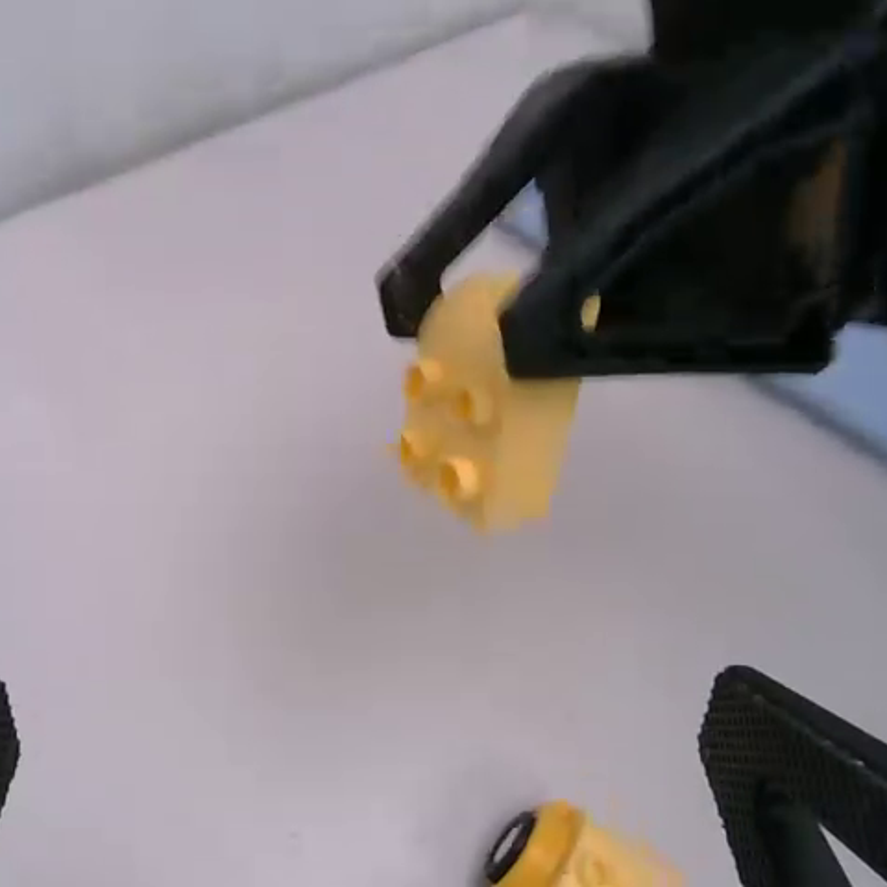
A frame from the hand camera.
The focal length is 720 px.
Query: Suppose you drive the end effector forward by 6 inches. Would you still come up short of the curved yellow plastic block @ (x=483, y=438)?
Result: nope
Query: Tell me which way, left or right, the TCP should go for the curved yellow plastic block @ (x=483, y=438).
Result: right
